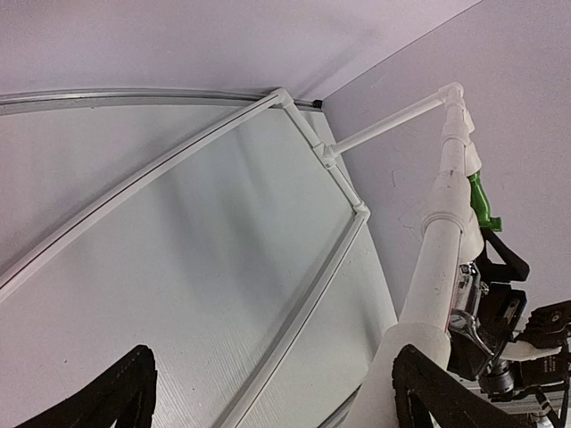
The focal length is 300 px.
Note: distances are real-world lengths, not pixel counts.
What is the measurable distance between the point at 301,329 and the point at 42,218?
0.48 meters

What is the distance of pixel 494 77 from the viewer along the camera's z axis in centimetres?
53.5

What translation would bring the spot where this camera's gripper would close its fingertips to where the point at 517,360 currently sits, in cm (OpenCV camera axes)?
(25.3, 10.8, 12.9)

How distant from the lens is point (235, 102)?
637 millimetres

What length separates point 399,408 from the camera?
83mm

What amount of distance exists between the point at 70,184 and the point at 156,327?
243mm

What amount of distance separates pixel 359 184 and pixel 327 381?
53.2 centimetres

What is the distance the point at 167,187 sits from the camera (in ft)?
1.54

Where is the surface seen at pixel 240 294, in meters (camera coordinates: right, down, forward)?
(-0.063, 0.145, 0.501)

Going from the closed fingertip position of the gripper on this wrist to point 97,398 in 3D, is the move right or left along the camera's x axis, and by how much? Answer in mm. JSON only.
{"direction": "left", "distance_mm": 46}

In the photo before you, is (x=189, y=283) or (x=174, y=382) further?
(x=189, y=283)

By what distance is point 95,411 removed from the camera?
0.05 m

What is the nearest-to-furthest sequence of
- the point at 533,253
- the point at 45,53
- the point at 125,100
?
the point at 45,53, the point at 125,100, the point at 533,253

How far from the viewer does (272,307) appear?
0.54m

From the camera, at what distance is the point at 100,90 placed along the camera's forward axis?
1.429 feet

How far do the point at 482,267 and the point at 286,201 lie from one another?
0.42 meters

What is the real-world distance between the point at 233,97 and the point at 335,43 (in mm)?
255

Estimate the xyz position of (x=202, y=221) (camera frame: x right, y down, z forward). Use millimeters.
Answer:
(-126, 21, 495)

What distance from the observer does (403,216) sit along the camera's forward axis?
30.25 inches

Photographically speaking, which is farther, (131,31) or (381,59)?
(381,59)

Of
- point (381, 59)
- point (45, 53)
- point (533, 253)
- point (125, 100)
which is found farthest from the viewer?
point (381, 59)

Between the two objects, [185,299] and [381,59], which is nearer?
[185,299]

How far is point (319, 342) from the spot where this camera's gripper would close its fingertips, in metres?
0.54

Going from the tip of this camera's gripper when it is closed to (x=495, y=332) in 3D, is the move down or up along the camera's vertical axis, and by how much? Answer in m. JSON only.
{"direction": "down", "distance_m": 0.071}

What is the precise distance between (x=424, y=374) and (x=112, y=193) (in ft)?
1.45

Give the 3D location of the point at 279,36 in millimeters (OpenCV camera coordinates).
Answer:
(4, -320, 501)

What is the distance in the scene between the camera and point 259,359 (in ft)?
1.58
